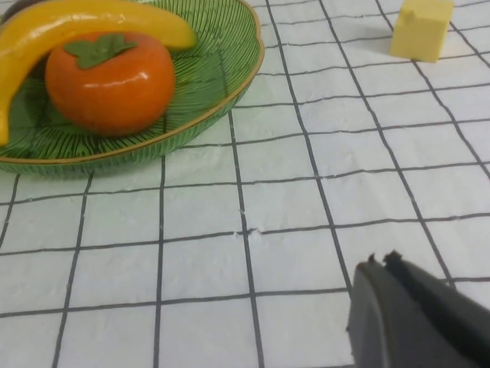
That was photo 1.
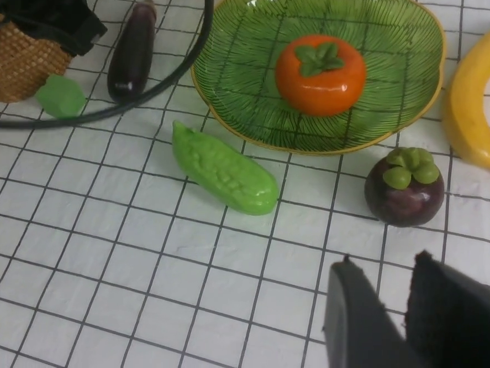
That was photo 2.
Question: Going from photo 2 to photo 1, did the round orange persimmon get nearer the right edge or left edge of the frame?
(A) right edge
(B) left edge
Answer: (B) left edge

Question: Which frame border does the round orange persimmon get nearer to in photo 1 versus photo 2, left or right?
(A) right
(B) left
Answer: (B) left

